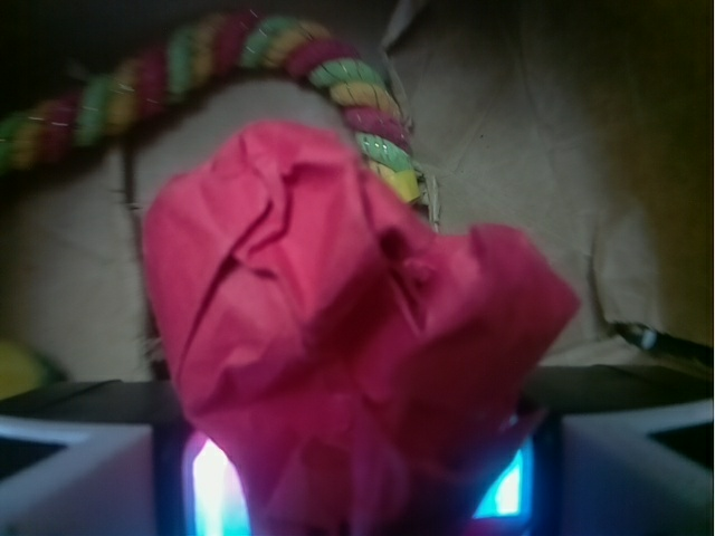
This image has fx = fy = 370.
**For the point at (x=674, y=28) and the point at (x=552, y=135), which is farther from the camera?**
the point at (x=552, y=135)

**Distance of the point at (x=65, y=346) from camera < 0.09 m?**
no

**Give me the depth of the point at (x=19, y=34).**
approx. 0.118 m

